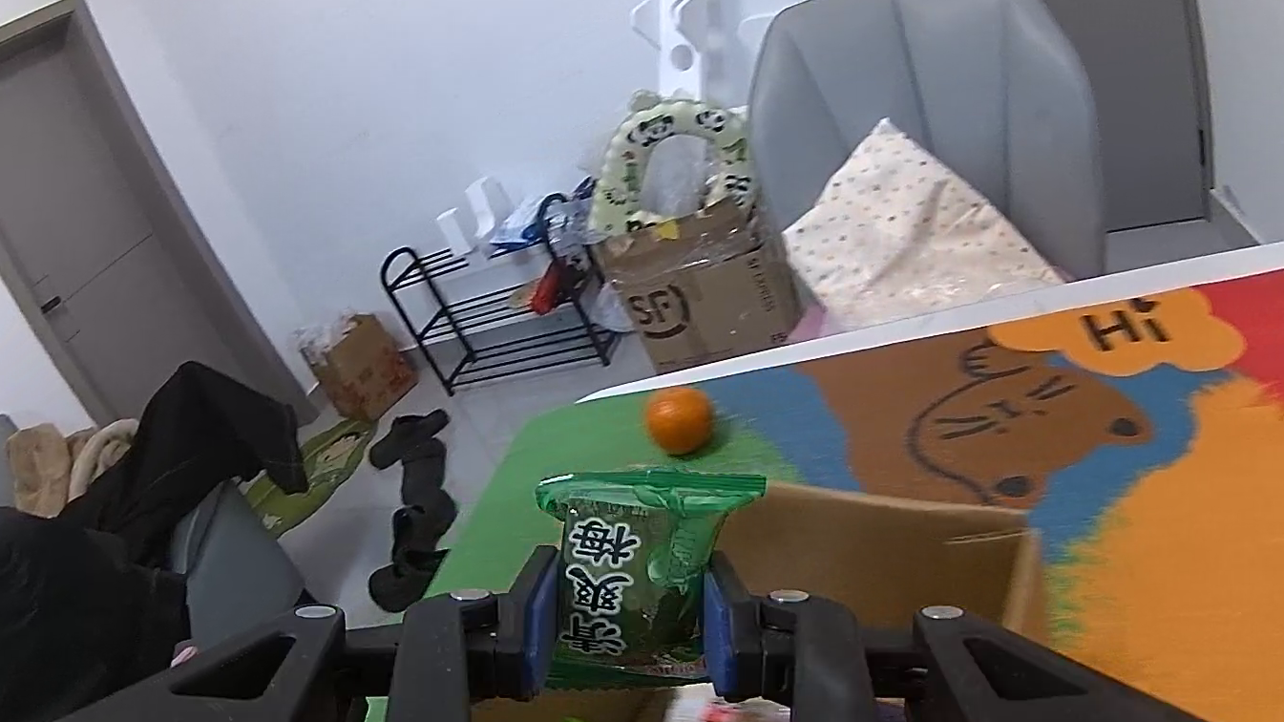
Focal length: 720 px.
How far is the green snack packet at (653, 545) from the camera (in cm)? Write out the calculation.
True size: about 4.2 cm
Opposite edges: (650, 469), (660, 683)
Size in pixels = sqrt((660 - 650)^2 + (683 - 469)^2) = 214 px
Distance = focal length * true size / size in pixels = 720 * 4.2 / 214 = 14.1 cm
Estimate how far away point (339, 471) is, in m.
2.27
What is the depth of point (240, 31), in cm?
189.6
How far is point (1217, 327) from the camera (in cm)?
32.8
